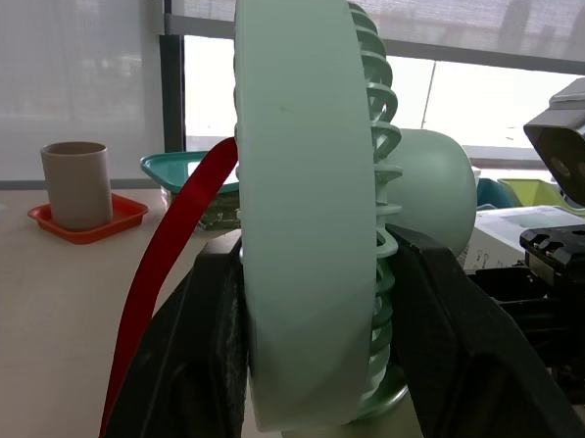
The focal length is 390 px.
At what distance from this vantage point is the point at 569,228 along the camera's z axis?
15.9 cm

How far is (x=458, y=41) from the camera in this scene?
79.0 cm

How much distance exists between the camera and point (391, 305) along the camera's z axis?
8.4cm

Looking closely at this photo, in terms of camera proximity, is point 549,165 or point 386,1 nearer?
point 549,165

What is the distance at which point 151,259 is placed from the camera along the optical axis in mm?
121

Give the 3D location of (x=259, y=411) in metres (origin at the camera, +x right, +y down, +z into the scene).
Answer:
(-0.007, 0.042, 0.084)

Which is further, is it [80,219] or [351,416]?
[80,219]

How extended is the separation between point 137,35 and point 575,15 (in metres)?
0.918

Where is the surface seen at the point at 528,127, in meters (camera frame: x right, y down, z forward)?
(0.091, -0.035, 0.145)

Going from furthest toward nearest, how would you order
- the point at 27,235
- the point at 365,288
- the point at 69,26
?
the point at 69,26
the point at 27,235
the point at 365,288

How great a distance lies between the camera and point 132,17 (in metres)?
0.645

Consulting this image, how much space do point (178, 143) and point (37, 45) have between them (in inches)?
10.59

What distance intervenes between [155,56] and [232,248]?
705 millimetres

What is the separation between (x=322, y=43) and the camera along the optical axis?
7.1 cm

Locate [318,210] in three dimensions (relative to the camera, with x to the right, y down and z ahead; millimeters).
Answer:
(5, -2, 66)

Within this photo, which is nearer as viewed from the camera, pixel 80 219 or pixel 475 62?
pixel 80 219

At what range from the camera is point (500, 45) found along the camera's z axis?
2.673 ft

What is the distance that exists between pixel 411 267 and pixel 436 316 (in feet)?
0.043

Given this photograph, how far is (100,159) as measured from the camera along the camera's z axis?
465 mm

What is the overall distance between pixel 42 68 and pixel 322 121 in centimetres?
74.6

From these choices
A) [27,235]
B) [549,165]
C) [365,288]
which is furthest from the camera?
[27,235]

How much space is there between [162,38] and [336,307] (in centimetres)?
71.8

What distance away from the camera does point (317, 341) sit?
70 mm
